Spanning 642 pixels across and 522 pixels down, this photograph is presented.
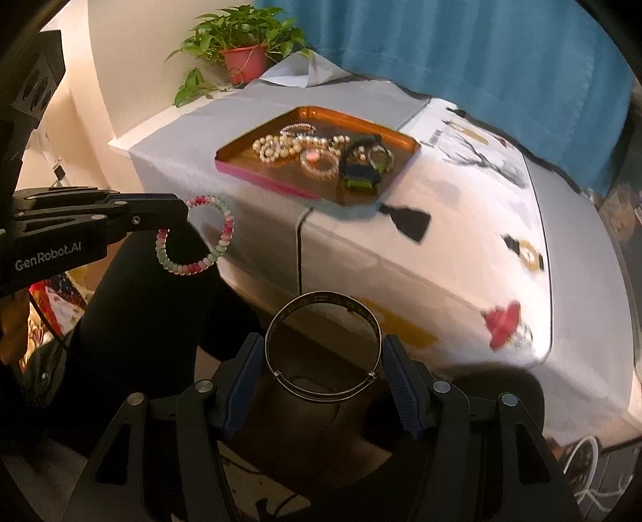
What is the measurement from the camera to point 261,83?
0.588m

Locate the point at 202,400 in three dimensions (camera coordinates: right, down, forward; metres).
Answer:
(-0.037, 0.040, 0.063)

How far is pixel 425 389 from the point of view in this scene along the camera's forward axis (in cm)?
7.2

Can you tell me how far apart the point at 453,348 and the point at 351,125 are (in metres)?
0.405

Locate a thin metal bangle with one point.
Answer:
(323, 297)

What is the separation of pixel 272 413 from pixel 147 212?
62.8 cm

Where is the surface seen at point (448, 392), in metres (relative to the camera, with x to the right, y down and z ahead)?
(0.042, 0.040, 0.067)

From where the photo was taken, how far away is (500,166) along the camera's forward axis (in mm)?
387

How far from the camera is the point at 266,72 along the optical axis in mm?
563

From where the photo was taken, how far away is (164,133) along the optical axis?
412 millimetres

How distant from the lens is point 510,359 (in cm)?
20.8

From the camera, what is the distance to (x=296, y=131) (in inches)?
14.96

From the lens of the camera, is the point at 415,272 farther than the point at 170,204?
Yes

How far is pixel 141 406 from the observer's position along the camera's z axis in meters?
0.054

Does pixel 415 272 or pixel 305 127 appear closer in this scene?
pixel 415 272

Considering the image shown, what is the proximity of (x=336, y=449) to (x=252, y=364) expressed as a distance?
2.038 ft

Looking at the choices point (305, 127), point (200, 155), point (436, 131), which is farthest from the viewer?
point (436, 131)

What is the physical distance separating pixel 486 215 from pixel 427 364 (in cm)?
22.5
